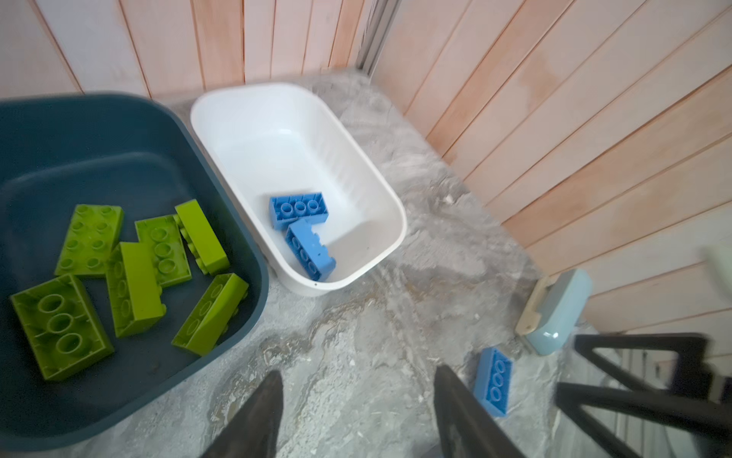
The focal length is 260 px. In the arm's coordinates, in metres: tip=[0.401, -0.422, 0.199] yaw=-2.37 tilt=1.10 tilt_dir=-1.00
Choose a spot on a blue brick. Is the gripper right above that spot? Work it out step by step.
Blue brick: at (494, 366)
Spot straight below the gripper: (288, 403)
Error right in the picture ≈ 0.236 m
Error up in the picture ≈ 0.037 m
Picture right, in the arm's axes = (cos(yaw), sin(yaw)) = (cos(-2.37), sin(-2.37)) = (-0.717, -0.697)
Picture up, in the arm's axes = (-sin(yaw), cos(yaw)) = (0.697, -0.717)
Move = error right × picture right + error up × picture up = 0.236 × (-0.717, -0.697) + 0.037 × (0.697, -0.717) = (-0.143, -0.191) m
New position = tip + move = (0.401, -0.422) + (-0.143, -0.191) = (0.258, -0.613) m
Length of the move = √((-0.143)² + (-0.191)²) = 0.239 m
Lined up (within 0.02 m)? 0.239 ≥ 0.02, so no
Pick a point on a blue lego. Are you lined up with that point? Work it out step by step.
Blue lego: at (303, 242)
Spot straight below the gripper: (288, 403)
Error right in the picture ≈ -0.010 m (as if seen from straight overhead; perspective puts the point's pixel right of the landing spot)
Error up in the picture ≈ 0.133 m
Picture right, in the arm's axes = (cos(yaw), sin(yaw)) = (cos(-2.37), sin(-2.37)) = (-0.717, -0.697)
Picture up, in the arm's axes = (-sin(yaw), cos(yaw)) = (0.697, -0.717)
Move = error right × picture right + error up × picture up = -0.010 × (-0.717, -0.697) + 0.133 × (0.697, -0.717) = (0.100, -0.088) m
New position = tip + move = (0.401, -0.422) + (0.100, -0.088) = (0.501, -0.510) m
Length of the move = √(0.100² + (-0.088)²) = 0.133 m
Lined up (within 0.02 m)? 0.133 ≥ 0.02, so no
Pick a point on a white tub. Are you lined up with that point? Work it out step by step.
White tub: at (280, 147)
Spot straight below the gripper: (288, 403)
Error right in the picture ≈ -0.056 m
Error up in the picture ≈ 0.281 m
Picture right, in the arm's axes = (cos(yaw), sin(yaw)) = (cos(-2.37), sin(-2.37)) = (-0.717, -0.697)
Picture up, in the arm's axes = (-sin(yaw), cos(yaw)) = (0.697, -0.717)
Move = error right × picture right + error up × picture up = -0.056 × (-0.717, -0.697) + 0.281 × (0.697, -0.717) = (0.236, -0.162) m
New position = tip + move = (0.401, -0.422) + (0.236, -0.162) = (0.637, -0.584) m
Length of the move = √(0.236² + (-0.162)²) = 0.286 m
Lined up (within 0.02 m)? 0.286 ≥ 0.02, so no
